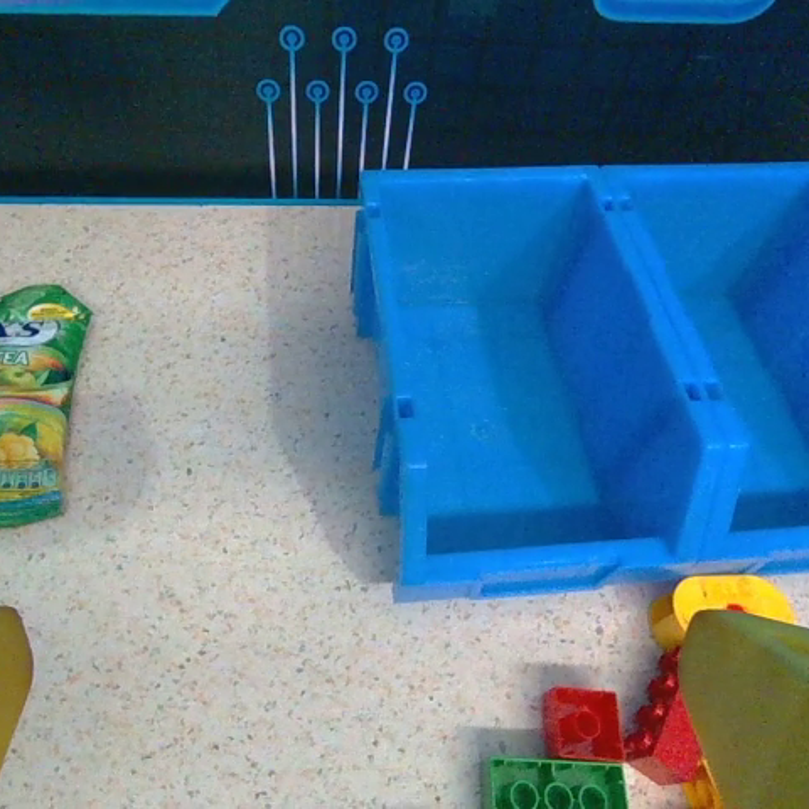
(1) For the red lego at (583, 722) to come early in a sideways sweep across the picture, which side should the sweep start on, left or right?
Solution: right
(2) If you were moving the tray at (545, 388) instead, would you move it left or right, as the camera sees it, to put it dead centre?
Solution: left
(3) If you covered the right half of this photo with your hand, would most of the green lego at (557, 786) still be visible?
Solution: no
